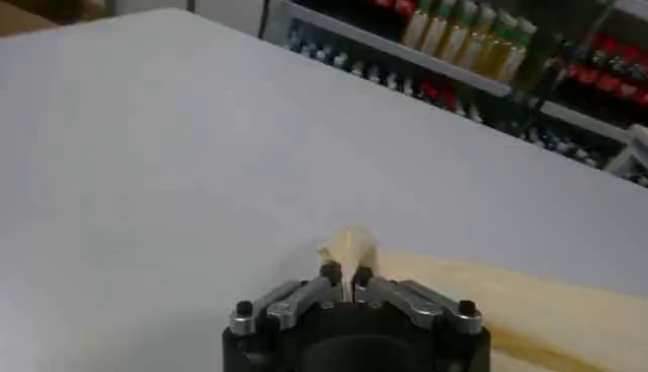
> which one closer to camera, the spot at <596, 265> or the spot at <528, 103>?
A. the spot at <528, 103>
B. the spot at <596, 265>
B.
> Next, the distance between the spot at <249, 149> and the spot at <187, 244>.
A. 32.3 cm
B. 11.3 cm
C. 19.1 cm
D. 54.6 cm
B.
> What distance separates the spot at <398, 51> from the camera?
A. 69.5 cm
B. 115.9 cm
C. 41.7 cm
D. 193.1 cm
B.
